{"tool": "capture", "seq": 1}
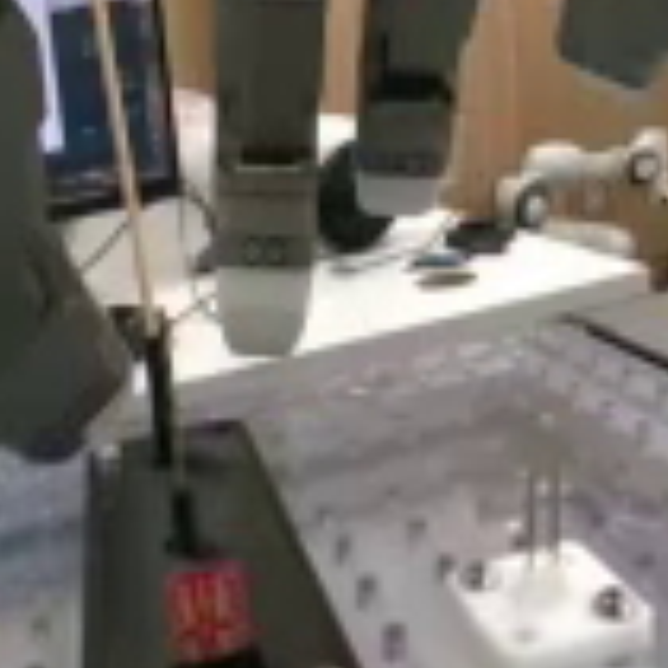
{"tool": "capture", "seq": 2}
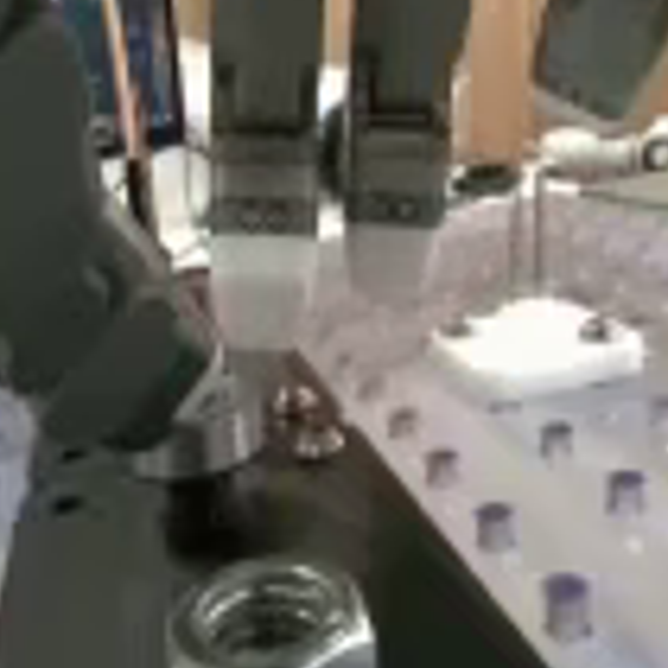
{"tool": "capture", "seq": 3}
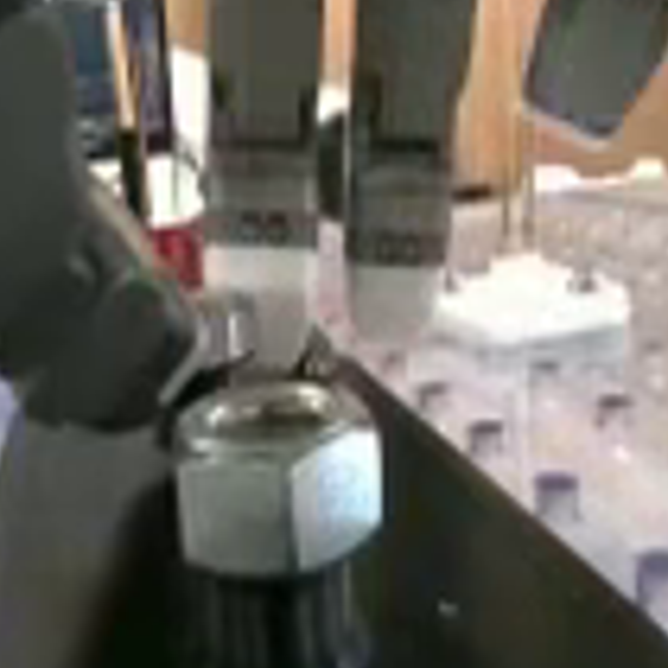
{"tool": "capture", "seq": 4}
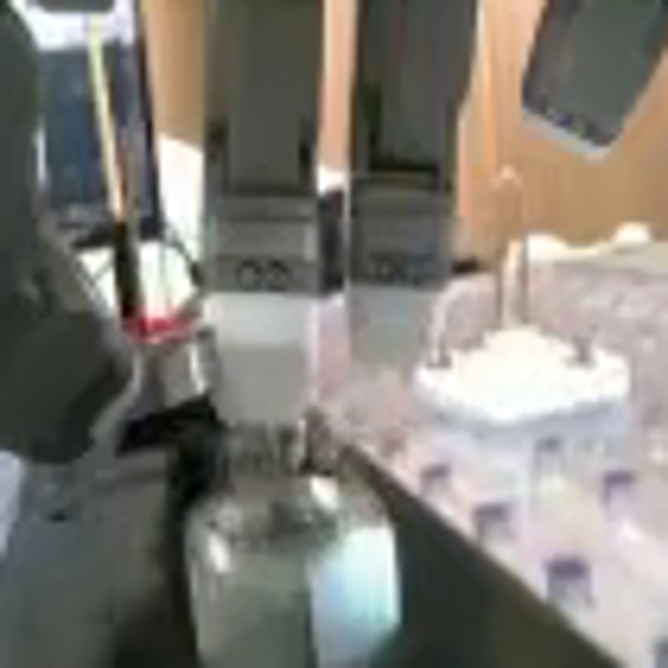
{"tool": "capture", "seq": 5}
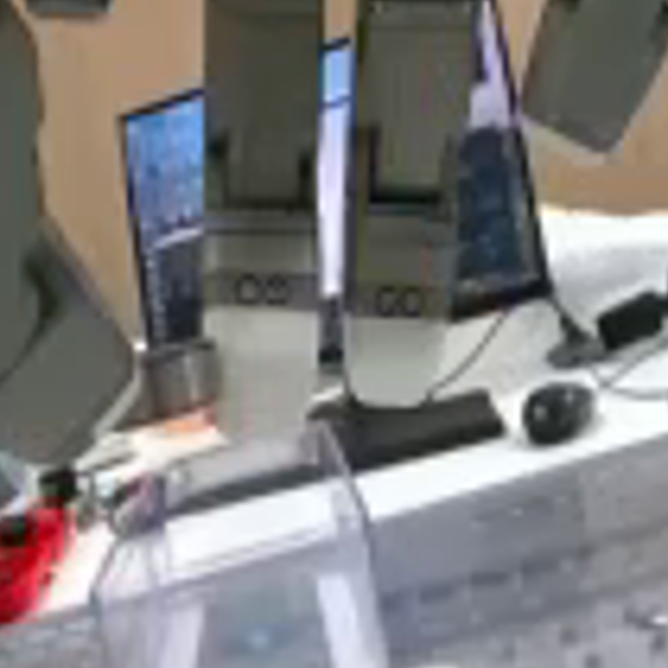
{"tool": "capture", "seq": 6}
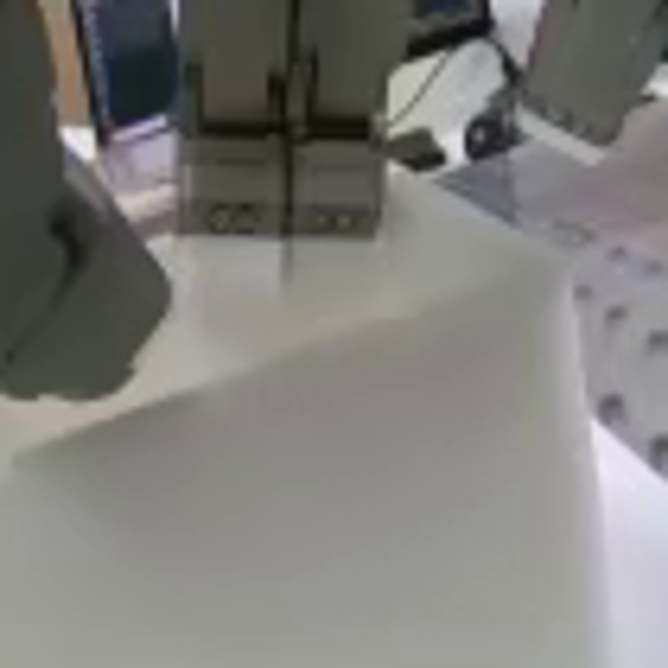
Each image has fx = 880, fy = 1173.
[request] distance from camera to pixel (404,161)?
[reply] 96.5 centimetres
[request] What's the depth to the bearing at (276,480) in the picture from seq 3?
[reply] 7.4 centimetres
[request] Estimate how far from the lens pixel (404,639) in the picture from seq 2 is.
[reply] 11.3 centimetres
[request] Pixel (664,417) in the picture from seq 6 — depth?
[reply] 20.6 centimetres
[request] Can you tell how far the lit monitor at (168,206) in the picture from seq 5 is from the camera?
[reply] 118.1 centimetres
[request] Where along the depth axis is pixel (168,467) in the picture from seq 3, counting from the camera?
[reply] 13.2 centimetres
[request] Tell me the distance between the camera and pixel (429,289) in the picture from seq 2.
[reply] 30.8 centimetres
